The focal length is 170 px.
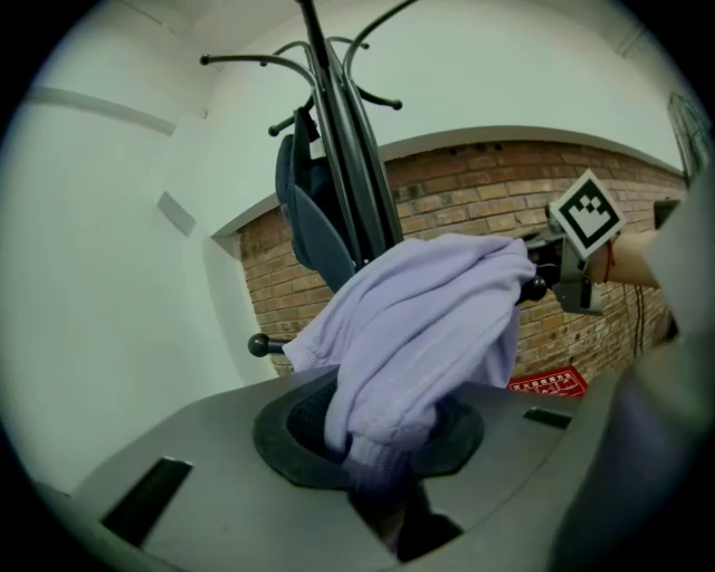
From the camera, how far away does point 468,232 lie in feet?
1.618

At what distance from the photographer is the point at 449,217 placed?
1.651ft

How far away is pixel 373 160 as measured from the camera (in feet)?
0.484

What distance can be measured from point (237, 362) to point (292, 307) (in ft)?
1.277

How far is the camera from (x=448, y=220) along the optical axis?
0.505 metres

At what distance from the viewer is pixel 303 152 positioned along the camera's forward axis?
147 millimetres

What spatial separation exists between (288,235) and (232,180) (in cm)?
34.9

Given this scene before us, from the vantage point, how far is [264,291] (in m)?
0.761

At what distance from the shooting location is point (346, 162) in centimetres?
14.7

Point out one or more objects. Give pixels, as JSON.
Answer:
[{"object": "cloth", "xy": [412, 346]}]

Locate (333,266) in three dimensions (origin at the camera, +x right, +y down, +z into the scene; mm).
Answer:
(-22, -15, 143)

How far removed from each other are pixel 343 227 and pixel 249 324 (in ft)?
2.821

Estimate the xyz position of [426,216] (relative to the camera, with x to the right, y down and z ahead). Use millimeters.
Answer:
(224, -230, 525)

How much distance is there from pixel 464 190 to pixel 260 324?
1.073 metres

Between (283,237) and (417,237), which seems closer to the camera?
(417,237)

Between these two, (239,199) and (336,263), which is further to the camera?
(239,199)

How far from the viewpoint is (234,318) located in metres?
0.696

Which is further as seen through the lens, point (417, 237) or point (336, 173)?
point (417, 237)
